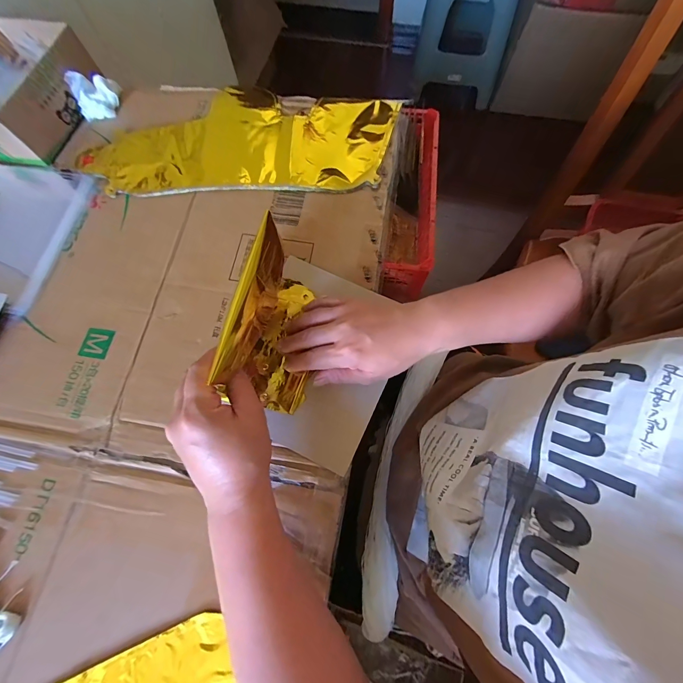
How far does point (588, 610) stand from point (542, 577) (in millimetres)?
22

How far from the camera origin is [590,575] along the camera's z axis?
163 mm

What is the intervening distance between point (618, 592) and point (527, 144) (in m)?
1.878

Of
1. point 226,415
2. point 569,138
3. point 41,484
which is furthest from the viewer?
point 569,138

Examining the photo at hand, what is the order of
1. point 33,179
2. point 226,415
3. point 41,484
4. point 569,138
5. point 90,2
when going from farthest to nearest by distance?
point 569,138
point 90,2
point 33,179
point 41,484
point 226,415

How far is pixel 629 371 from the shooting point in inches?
7.61

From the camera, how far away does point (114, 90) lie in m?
0.479

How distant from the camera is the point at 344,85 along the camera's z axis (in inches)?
66.92

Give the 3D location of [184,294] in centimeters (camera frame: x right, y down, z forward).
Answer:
(-18.2, -5.5, 37.9)

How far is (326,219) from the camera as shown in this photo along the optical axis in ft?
1.359

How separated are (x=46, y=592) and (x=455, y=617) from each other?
13.72 inches

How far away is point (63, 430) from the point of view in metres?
0.335

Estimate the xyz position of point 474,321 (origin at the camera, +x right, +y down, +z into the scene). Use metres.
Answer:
(0.127, -0.019, 0.311)

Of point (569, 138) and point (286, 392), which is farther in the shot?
point (569, 138)

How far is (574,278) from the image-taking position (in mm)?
297

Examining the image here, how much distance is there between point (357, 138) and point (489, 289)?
11.41 inches

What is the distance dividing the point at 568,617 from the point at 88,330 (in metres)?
0.473

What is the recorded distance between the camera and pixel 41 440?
334mm

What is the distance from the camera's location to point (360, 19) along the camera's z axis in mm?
1756

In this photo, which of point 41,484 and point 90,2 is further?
point 90,2

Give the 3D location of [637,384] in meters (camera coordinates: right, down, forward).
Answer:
(0.169, 0.025, 0.186)

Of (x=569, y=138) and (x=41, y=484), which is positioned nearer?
(x=41, y=484)

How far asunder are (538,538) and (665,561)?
0.174ft
